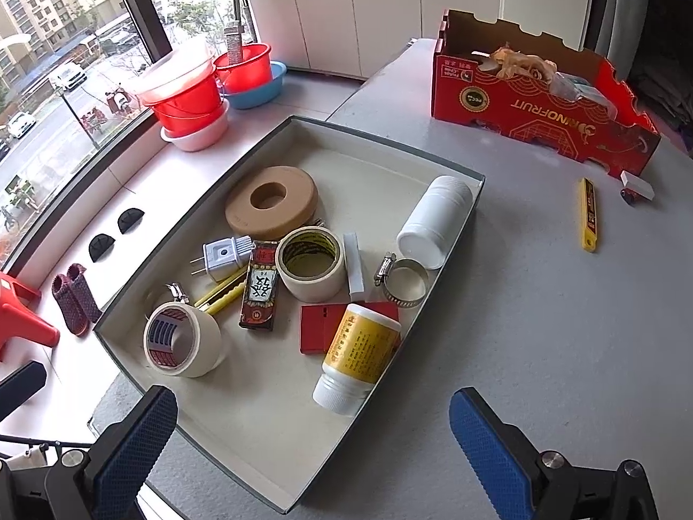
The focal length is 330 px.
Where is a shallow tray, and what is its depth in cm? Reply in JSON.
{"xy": [250, 414], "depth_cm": 21.4}
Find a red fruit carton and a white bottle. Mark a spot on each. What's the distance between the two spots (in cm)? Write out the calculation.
Red fruit carton: pixel (517, 108), depth: about 26.7 cm
White bottle: pixel (357, 358), depth: about 17.8 cm
Difference in the image plane: about 31.2 cm
Depth difference = 26.7 - 17.8 = 8.9 cm
Straight-line distance = sqrt(difference in the image plane^2 + depth difference^2) = sqrt(31.2^2 + 8.9^2) = 32.4 cm
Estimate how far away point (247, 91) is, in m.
1.265
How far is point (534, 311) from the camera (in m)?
0.215
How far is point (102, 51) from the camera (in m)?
0.922
